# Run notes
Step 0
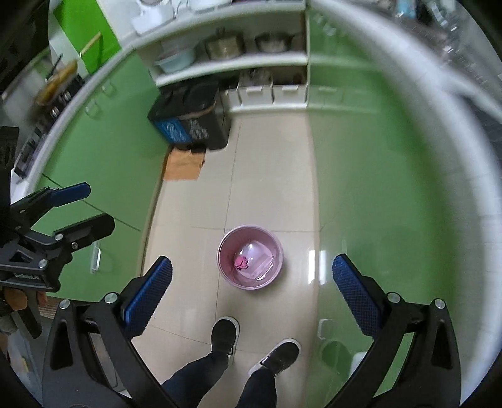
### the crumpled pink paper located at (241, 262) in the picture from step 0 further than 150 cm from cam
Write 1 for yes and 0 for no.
0

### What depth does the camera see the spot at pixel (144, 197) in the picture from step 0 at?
roughly 96.8 cm

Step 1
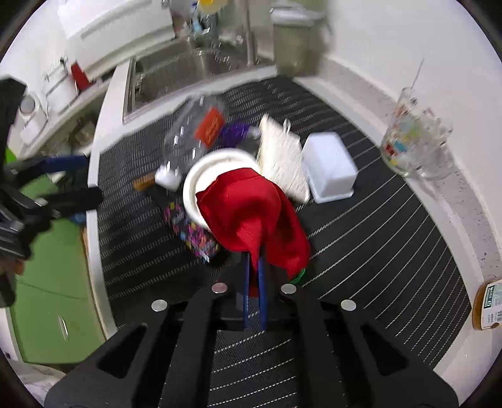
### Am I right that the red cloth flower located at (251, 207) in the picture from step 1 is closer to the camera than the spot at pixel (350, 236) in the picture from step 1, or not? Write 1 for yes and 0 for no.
1

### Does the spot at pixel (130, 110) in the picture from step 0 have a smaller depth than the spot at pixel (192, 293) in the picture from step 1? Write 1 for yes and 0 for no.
0

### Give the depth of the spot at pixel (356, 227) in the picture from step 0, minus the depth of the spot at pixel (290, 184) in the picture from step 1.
15.1 cm

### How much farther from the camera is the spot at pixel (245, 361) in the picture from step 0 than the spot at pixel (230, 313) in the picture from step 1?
59.8 cm

